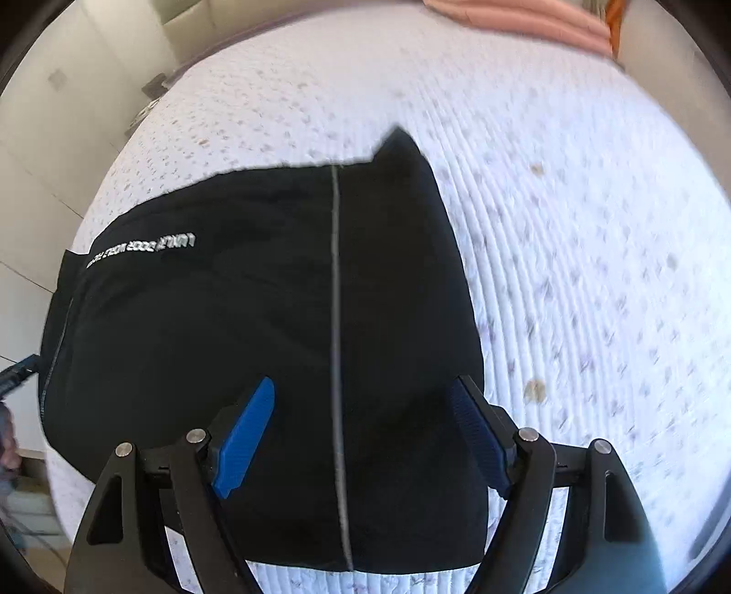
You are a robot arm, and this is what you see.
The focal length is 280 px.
What distance is the point at [146, 147] from the camera at?
33.8 centimeters.

From the viewpoint of this shot, is the point at [585, 164] under 30 centimeters away? Yes or no?
Yes.

For my depth test, please say which of the point at [564, 440] and the point at [271, 241] is the farther object.
The point at [271, 241].

